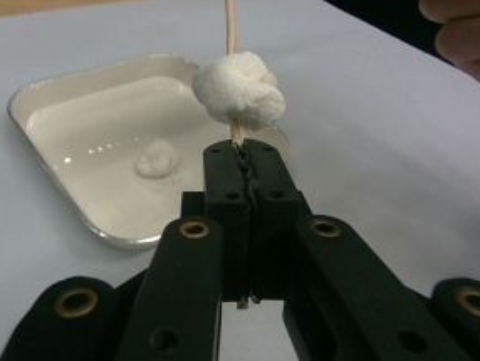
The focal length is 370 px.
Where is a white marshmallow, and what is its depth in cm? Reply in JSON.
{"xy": [234, 84], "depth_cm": 12.8}
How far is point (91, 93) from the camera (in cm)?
28.1
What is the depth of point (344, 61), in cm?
40.6
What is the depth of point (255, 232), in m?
0.082
